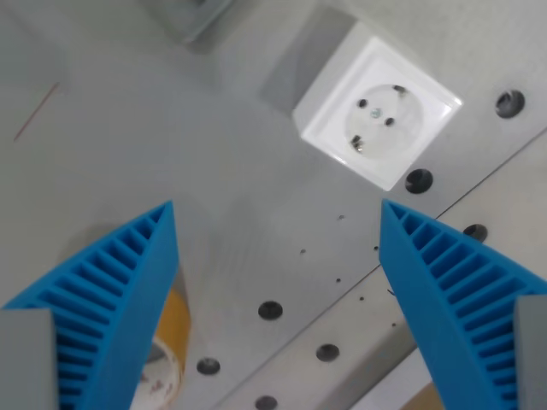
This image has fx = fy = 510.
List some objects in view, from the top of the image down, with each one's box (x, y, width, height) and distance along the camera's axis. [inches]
gray metal object: [0, 0, 547, 410], 13.7 in
white power socket: [293, 22, 169, 168], 11.0 in
gray metal object: [350, 136, 14, 16], 10.9 in
yellow tape roll: [131, 290, 60, 120], 14.0 in

